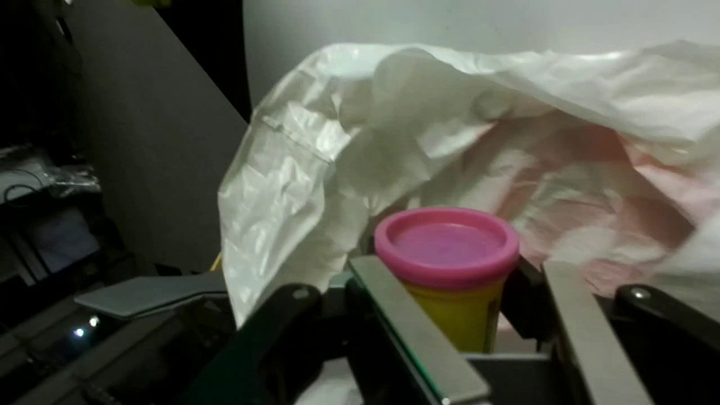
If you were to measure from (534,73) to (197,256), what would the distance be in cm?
344.5

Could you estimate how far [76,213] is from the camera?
144.58 inches

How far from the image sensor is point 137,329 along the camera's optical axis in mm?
3529

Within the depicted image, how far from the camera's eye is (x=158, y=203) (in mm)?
3278

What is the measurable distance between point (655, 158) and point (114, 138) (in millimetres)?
3674

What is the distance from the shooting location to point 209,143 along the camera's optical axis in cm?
252.6

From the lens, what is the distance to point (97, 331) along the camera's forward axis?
353.6cm

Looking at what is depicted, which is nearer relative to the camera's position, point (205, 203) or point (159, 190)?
point (205, 203)

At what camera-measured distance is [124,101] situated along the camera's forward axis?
2886 mm

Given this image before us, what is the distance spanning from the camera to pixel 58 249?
3.587 metres

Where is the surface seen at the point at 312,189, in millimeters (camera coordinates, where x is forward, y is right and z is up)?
(281, -34, 10)

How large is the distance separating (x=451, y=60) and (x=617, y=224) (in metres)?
0.143

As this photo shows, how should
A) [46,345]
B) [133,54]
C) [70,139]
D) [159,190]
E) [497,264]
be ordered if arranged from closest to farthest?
[497,264] < [133,54] < [159,190] < [46,345] < [70,139]

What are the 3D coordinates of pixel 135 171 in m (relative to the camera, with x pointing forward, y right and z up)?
(3.259, -1.790, 0.264)

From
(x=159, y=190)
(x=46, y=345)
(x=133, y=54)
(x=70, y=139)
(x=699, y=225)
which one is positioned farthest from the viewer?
(x=70, y=139)

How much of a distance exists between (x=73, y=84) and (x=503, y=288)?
3996 millimetres

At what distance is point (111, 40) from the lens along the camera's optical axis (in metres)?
2.657

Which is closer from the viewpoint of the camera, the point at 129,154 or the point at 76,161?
the point at 129,154

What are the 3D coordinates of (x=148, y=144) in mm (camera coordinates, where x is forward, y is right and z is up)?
(2950, -1524, 428)

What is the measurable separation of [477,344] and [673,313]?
58mm

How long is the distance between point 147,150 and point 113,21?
0.863 meters

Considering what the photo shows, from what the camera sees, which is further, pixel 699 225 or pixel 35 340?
pixel 35 340

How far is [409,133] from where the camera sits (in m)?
0.297
